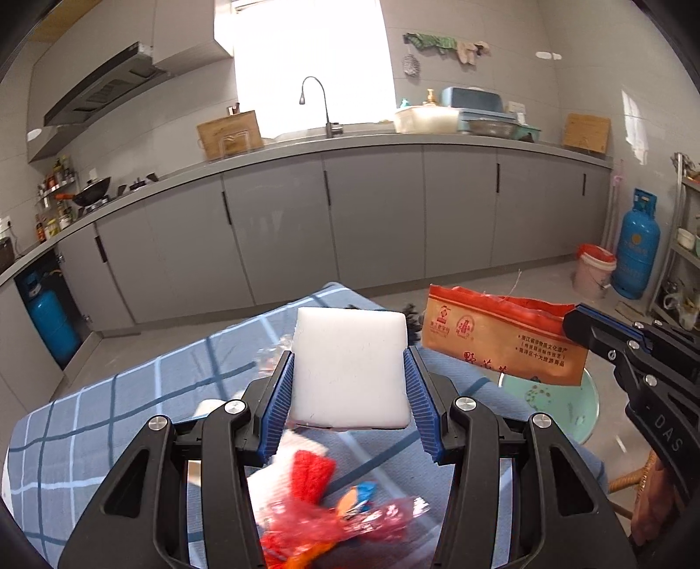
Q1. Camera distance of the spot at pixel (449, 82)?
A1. ~127.2 centimetres

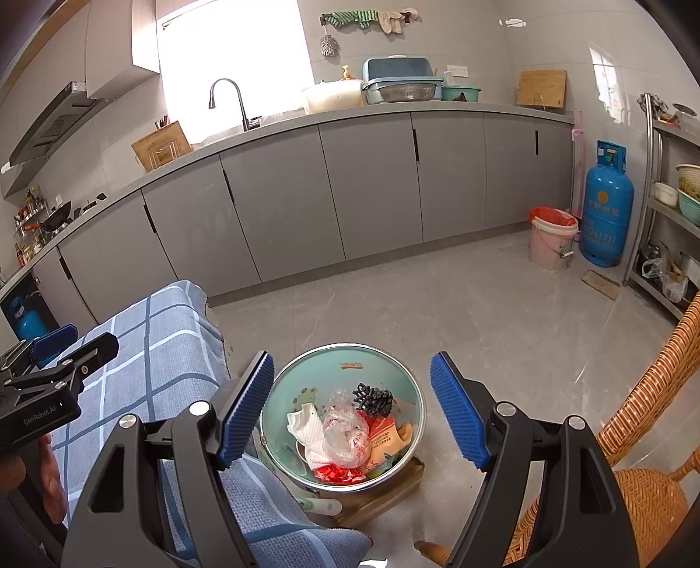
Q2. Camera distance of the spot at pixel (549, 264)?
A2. ~103.6 centimetres

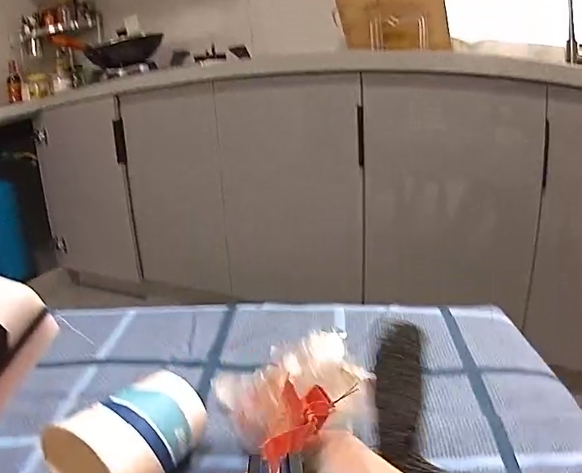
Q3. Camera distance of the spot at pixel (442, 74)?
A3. ~103.2 centimetres

